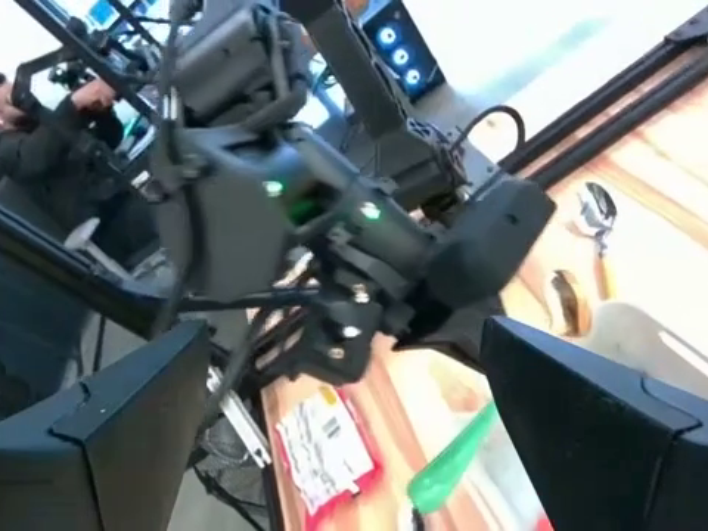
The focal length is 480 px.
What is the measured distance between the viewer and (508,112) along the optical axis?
67.6 cm

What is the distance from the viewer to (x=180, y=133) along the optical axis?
0.20m

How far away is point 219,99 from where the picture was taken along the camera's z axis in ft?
0.83

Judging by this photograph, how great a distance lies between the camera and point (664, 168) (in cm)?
53.8

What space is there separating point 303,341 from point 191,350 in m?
0.15

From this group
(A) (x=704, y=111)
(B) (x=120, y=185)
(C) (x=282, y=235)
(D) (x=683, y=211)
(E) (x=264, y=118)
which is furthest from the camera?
(B) (x=120, y=185)

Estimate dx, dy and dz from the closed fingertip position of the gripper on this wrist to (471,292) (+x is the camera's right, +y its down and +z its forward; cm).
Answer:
(5.2, -0.5, 11.1)

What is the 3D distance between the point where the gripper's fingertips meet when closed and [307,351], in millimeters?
135

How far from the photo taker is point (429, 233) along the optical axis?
270mm

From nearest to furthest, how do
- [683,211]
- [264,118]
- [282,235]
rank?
[282,235] < [264,118] < [683,211]

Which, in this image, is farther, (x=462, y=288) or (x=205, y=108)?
(x=205, y=108)

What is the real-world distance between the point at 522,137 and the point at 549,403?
622 mm

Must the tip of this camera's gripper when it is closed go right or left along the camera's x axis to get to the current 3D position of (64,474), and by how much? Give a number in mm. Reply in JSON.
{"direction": "left", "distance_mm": 33}

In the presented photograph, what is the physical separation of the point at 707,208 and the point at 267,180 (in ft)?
1.56

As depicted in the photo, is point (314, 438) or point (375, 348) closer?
point (314, 438)

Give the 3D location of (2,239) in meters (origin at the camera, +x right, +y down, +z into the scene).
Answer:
(-0.339, -0.025, 0.429)

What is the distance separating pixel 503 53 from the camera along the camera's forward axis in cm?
215.8

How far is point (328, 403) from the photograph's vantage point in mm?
566

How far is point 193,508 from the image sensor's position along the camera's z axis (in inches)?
68.99

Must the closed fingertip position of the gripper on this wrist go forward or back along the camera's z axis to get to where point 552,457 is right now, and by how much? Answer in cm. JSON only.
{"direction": "back", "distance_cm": 2.4}

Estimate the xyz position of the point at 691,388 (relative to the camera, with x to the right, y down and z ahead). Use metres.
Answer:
(0.266, 0.098, 0.405)

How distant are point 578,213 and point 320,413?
14.66 inches

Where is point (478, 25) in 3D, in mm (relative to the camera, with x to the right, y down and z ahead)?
(609, -1182, 2404)

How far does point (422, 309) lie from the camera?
276mm

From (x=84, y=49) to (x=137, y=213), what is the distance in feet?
2.01

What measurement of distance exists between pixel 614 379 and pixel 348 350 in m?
0.17

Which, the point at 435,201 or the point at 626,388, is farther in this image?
the point at 435,201
